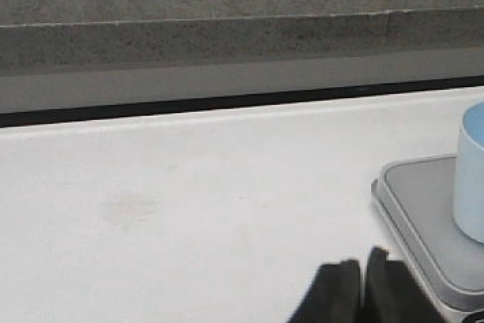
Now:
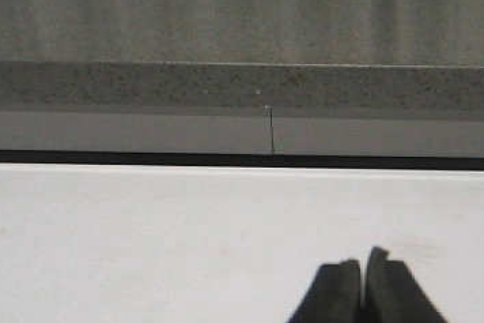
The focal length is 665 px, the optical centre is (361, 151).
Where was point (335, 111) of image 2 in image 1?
[32, 69]
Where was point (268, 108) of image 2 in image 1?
out of view
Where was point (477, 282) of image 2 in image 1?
[189, 232]
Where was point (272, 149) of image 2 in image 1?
out of view
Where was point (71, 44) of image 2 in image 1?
out of view
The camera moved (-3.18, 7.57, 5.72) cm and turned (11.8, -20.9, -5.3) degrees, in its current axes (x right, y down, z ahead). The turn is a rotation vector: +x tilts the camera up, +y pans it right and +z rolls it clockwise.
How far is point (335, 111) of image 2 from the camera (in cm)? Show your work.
In image 1: (32, 69)
Lens distortion: small
With the camera's turn undone = (32, 69) rotated by (-11.8, 20.9, 5.3) degrees = (301, 193)
Shift in y = 193 − 111 = 82 px
Pixels from centre = 193 − 151 = 42 px
Depth = (focal length × move down − pixels from centre × move ahead) / shift = (665 × 7.57 − 42 × 5.72) / 82 = (5034.05 − 240.24) / 82 = 4793.81 / 82 = 58.5 cm
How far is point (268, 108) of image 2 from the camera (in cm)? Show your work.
In image 1: out of view, so can't triangulate
Depth ≈ 57.3 cm
